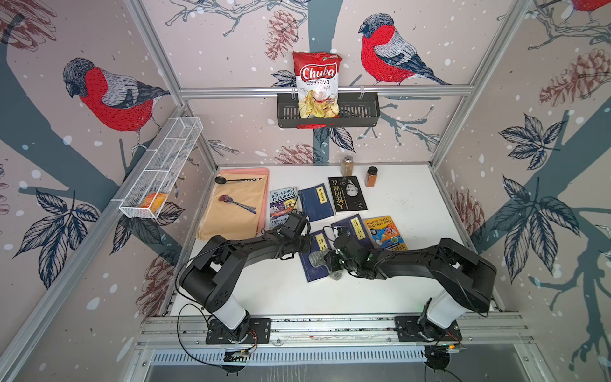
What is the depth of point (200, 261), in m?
0.479
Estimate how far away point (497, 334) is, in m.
0.747
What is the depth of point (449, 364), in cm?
69.7
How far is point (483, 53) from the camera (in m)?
0.865
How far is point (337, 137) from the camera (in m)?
1.179
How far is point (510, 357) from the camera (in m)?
0.719
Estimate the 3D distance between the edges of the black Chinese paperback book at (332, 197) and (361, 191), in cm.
14.5
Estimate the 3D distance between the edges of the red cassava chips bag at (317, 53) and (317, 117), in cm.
22.3
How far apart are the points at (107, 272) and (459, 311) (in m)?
0.910
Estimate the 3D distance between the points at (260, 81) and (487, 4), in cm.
82.4
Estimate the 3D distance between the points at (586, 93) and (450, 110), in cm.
49.8
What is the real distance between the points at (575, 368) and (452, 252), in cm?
55.4
